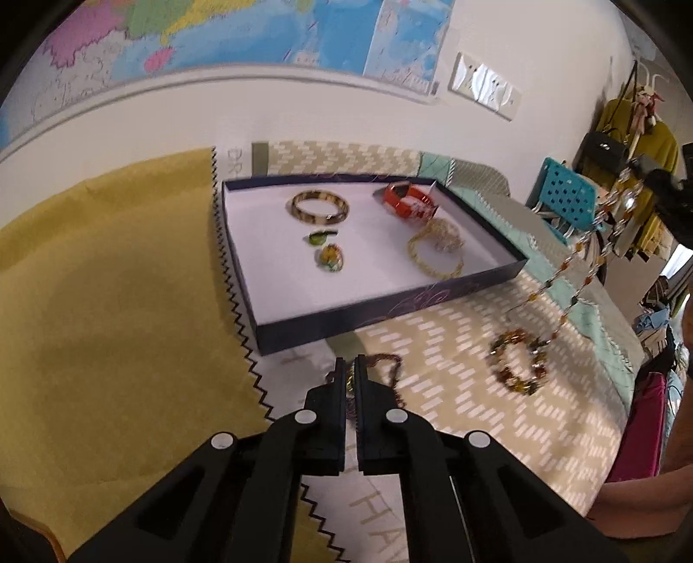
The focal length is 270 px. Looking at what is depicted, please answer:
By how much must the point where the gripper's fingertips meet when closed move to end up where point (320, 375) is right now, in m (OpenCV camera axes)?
(-0.016, 0.011, 0.022)

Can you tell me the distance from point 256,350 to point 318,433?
92mm

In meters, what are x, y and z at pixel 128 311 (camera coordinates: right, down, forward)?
(-0.160, 0.009, 0.146)

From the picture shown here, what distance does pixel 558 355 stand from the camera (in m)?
0.20

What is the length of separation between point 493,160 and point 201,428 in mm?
737

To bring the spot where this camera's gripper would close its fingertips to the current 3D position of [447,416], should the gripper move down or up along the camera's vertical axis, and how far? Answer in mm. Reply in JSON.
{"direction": "down", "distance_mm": 40}

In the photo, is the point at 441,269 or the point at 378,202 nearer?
the point at 441,269

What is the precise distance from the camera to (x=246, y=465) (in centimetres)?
6.3

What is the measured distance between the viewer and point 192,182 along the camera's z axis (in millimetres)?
265

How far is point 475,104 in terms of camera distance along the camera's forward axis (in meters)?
0.38

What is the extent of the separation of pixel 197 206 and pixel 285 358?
21.1 centimetres

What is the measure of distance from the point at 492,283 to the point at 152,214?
37.7 centimetres

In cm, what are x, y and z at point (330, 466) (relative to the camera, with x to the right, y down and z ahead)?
(-0.5, 4.9, 6.6)

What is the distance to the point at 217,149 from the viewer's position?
10.40 inches

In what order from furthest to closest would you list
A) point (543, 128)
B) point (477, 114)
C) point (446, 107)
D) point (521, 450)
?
point (543, 128) > point (477, 114) > point (446, 107) > point (521, 450)

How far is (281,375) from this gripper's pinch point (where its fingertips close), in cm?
4.3

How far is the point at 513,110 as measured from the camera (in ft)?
1.38

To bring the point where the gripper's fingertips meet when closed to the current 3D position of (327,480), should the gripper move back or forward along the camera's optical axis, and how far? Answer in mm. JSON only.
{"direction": "back", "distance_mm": 19}

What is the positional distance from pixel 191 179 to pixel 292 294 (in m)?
0.22

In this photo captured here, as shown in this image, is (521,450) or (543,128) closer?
(521,450)

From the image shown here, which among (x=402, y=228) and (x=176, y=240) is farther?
(x=402, y=228)

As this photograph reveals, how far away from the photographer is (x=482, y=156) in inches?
19.74

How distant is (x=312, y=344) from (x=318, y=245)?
0.10m

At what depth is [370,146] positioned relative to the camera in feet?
1.20

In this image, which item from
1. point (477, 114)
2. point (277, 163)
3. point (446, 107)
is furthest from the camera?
point (477, 114)

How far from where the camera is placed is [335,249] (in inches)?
8.55

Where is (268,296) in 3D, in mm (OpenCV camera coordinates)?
(-55, -2, 182)
